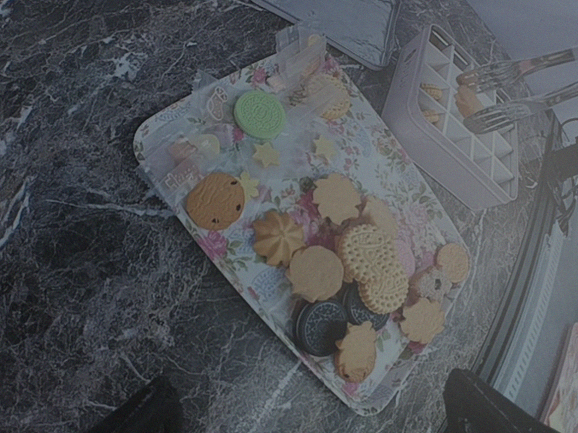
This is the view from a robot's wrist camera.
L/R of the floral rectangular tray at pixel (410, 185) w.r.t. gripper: Right.
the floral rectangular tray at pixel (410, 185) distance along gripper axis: 259 millimeters.
